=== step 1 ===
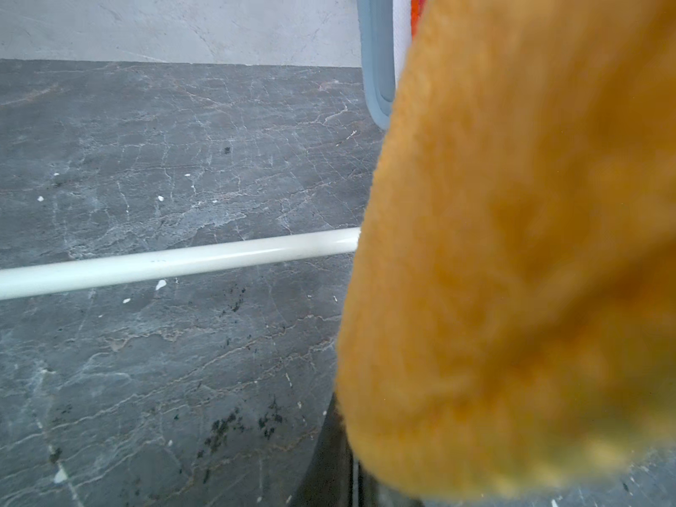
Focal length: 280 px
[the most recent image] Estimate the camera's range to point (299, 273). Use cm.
16.9 cm
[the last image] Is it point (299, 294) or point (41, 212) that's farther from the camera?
point (41, 212)
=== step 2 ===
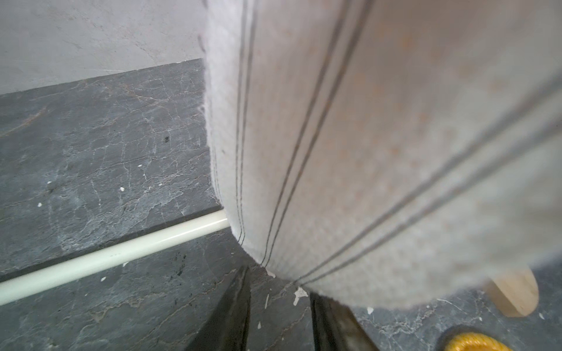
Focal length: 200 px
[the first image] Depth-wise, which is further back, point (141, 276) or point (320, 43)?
point (320, 43)
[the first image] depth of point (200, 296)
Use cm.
15.9 cm
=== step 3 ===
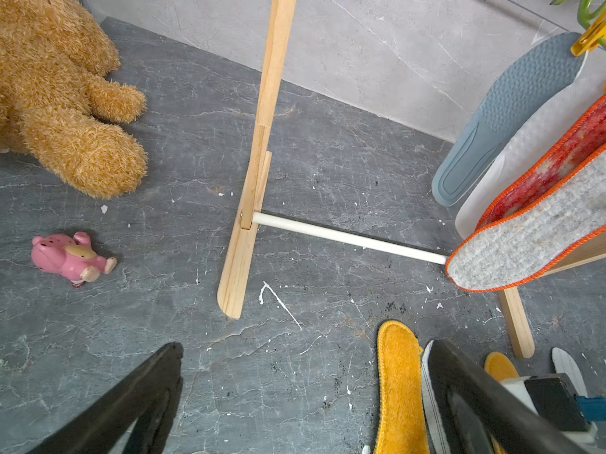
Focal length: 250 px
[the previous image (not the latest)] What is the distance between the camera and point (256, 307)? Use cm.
12.9 cm
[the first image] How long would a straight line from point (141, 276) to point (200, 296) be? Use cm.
2.8 cm
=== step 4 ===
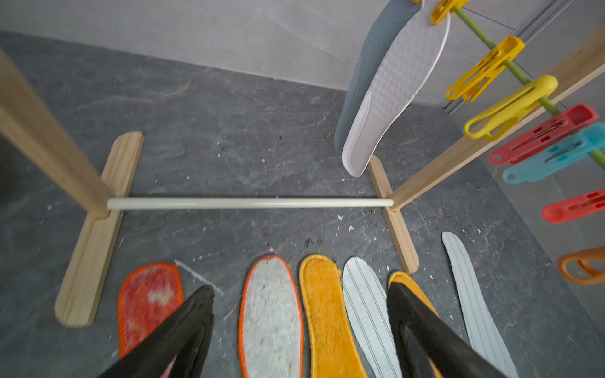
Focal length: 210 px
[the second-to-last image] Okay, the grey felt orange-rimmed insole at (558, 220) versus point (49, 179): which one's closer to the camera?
the grey felt orange-rimmed insole at (558, 220)
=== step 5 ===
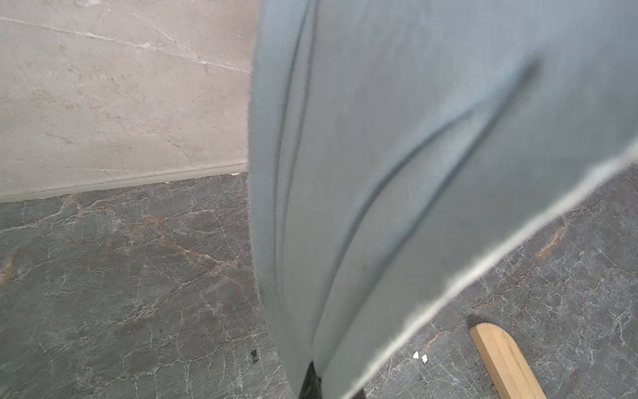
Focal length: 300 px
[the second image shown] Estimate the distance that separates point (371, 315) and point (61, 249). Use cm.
23.6 cm
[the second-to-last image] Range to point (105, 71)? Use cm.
35.9 cm
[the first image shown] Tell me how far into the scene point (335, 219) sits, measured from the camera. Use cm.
19.8 cm
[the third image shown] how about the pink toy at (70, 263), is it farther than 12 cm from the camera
yes
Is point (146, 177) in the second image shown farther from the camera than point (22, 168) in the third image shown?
no
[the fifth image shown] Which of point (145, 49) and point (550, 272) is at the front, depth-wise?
point (145, 49)
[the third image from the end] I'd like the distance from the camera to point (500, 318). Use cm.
38.6 cm
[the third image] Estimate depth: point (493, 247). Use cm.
30.6 cm
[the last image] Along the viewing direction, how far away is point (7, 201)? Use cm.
26.9 cm
